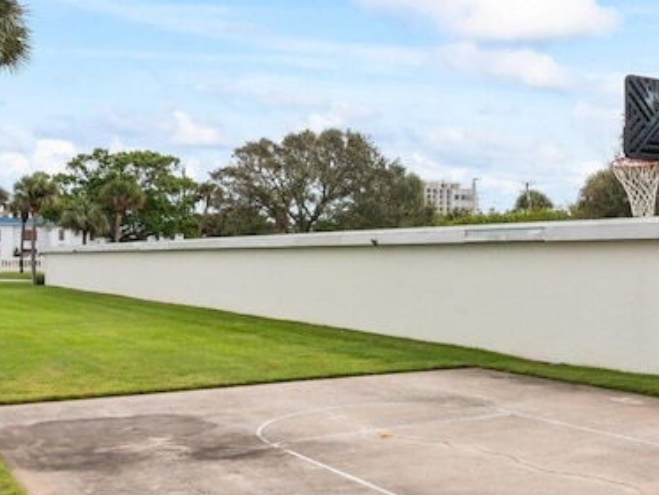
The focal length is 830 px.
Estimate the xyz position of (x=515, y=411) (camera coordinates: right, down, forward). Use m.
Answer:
(2.19, 1.93, 9.59)

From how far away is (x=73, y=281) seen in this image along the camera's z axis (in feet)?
149

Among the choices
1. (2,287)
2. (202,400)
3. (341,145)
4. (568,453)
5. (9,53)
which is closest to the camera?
(568,453)

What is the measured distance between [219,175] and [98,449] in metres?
59.1

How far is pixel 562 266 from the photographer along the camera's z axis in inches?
550

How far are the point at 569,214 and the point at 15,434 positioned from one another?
34.2 meters

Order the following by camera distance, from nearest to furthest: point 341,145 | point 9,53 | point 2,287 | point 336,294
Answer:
point 9,53 < point 336,294 < point 2,287 < point 341,145

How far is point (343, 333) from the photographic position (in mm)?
19461

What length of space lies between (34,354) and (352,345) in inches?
232

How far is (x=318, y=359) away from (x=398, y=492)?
826 cm

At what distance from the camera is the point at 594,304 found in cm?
1336

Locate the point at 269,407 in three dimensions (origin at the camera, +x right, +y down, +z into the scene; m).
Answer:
(-0.71, 1.91, 9.95)

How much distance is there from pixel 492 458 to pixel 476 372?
6009 mm

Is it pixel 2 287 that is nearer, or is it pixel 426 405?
pixel 426 405

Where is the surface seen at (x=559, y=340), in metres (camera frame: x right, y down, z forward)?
(3.99, 1.61, 14.08)

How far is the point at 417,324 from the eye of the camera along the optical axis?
59.1 feet

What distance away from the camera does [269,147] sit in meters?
64.9

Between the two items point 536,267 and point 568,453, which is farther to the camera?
point 536,267

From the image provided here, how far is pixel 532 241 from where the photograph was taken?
1459cm

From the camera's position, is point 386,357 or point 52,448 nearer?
point 52,448

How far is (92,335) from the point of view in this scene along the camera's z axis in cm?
1903

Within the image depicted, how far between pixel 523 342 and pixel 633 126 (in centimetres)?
971

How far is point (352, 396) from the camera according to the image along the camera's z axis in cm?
1068
